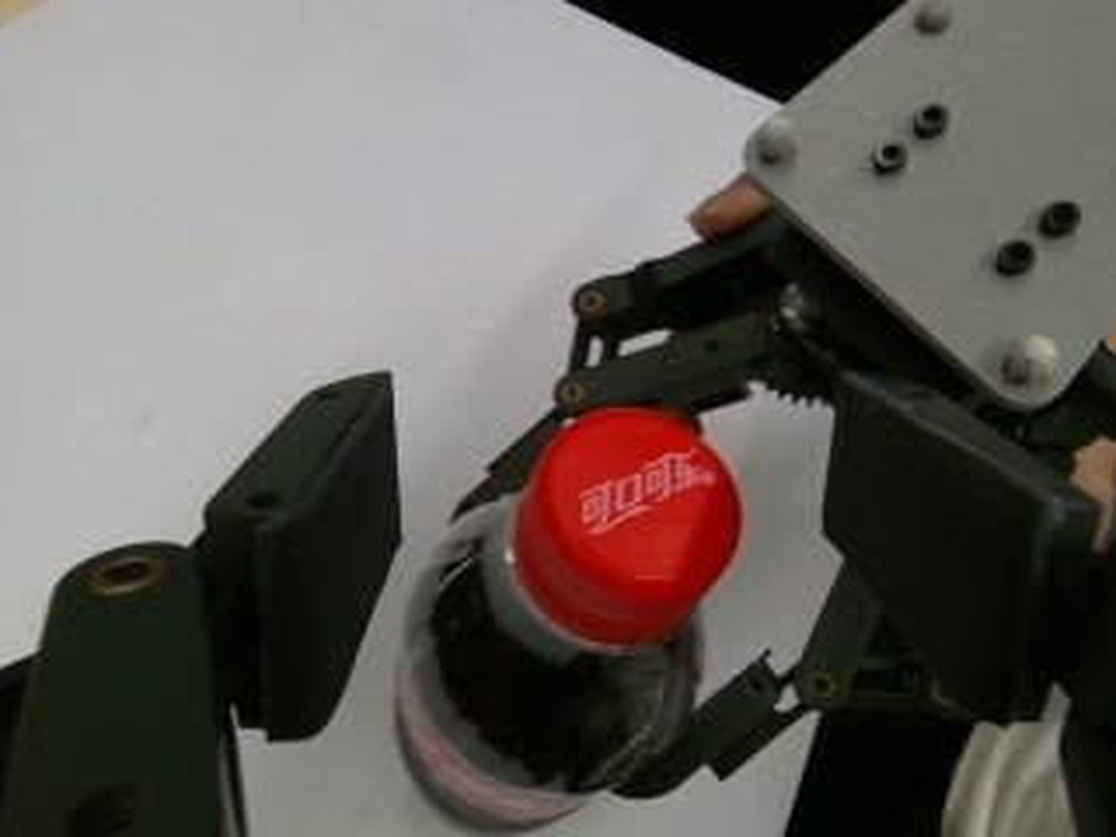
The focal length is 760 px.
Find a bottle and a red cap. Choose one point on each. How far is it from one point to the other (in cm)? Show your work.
Bottle: at (552, 657), depth ≈ 12.7 cm
Red cap: at (629, 507), depth ≈ 10.8 cm
Difference across the image ≈ 3.0 cm
Depth difference = 12.7 − 10.8 = 1.9 cm
Total distance = √(difference across the image² + depth difference²) = √(3.0² + 1.9²) = 3.6 cm
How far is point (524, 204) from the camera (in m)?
0.393
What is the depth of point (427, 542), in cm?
28.6
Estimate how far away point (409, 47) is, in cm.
44.1
